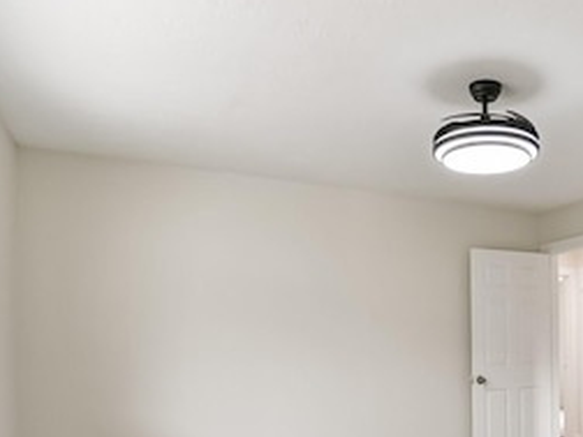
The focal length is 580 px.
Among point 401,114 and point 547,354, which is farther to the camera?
point 547,354

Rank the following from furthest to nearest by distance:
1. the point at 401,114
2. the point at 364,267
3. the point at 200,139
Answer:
the point at 364,267
the point at 200,139
the point at 401,114

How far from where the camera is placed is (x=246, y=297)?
4275 millimetres

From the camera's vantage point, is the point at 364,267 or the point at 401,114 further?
the point at 364,267

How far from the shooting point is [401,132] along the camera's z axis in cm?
337

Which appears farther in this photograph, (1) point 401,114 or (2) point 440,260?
(2) point 440,260

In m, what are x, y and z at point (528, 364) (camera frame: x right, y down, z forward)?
(2.05, 1.25, 4.63)

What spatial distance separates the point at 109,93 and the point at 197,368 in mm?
1800

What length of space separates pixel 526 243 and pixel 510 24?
127 inches

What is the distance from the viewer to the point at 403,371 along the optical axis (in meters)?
4.47

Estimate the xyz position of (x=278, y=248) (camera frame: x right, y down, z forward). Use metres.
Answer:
(-0.05, 0.24, 4.40)

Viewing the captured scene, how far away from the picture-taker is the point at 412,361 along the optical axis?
4.50 metres

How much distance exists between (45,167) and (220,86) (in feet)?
5.41

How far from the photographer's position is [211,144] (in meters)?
3.87

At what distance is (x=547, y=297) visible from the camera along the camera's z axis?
477 cm

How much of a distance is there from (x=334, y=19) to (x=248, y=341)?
2502 mm

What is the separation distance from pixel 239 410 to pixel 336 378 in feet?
2.38

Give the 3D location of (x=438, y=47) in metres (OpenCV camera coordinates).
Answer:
(0.61, -0.68, 2.42)

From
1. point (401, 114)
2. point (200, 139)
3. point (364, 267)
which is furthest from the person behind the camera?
point (364, 267)

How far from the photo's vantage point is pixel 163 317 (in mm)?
4127

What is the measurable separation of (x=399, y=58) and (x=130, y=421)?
2830mm

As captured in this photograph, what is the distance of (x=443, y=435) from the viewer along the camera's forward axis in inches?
175

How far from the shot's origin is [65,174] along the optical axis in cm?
421
